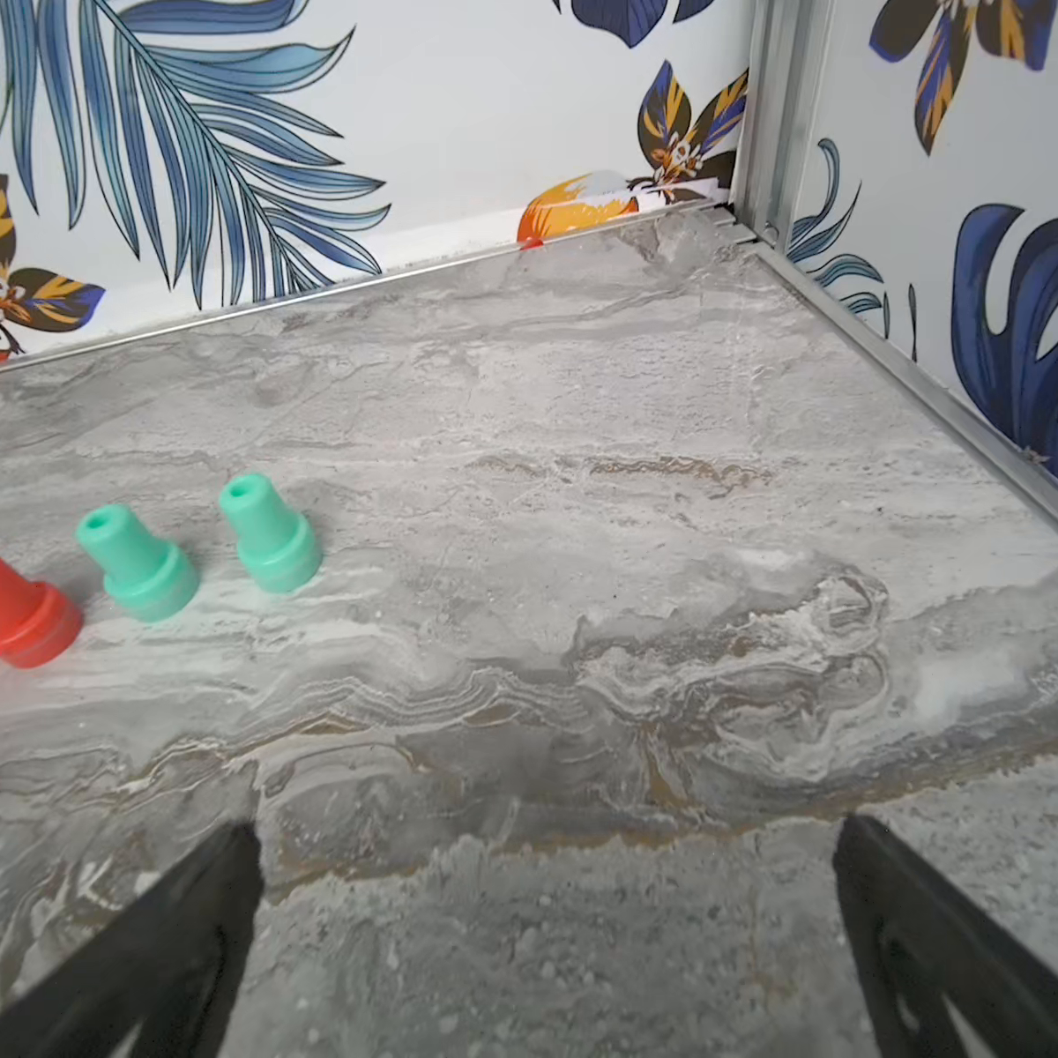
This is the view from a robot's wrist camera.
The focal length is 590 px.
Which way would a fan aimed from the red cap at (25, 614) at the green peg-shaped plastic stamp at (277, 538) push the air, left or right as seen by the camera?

right

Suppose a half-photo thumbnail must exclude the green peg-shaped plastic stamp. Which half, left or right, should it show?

right

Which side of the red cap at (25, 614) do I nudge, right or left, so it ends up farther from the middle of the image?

right

